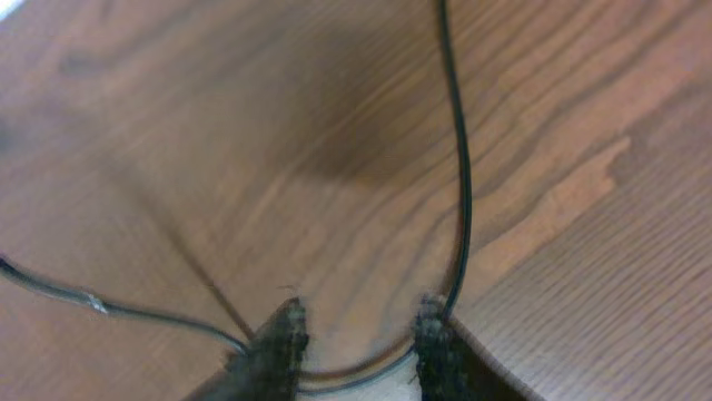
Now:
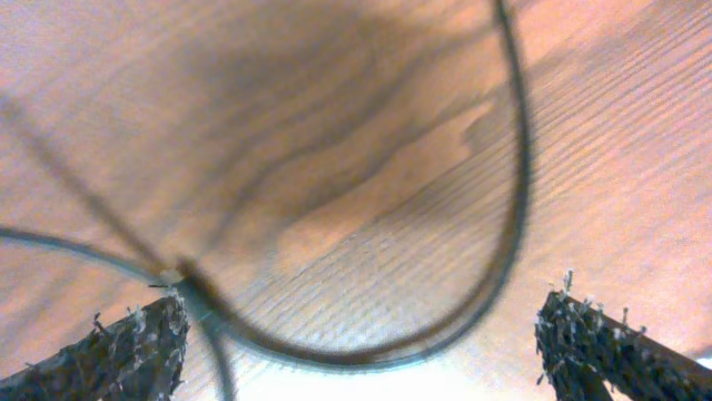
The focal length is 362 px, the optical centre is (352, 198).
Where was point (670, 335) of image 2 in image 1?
out of view
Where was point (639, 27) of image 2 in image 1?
out of view
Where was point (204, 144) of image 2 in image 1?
[387, 203]
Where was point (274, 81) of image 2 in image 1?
[435, 147]
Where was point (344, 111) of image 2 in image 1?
[496, 163]
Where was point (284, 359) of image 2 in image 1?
hidden
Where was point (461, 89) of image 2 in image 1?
[598, 130]
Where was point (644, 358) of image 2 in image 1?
on the gripper
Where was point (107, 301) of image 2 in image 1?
[330, 332]
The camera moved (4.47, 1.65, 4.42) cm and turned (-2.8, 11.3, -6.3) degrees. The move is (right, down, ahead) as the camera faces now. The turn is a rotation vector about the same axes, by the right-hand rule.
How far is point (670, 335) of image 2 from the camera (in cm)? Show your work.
In image 1: out of view, so can't triangulate
Estimated depth ≈ 16.3 cm
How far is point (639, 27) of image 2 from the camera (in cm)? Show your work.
In image 1: out of view, so can't triangulate
Estimated depth ≈ 17.4 cm
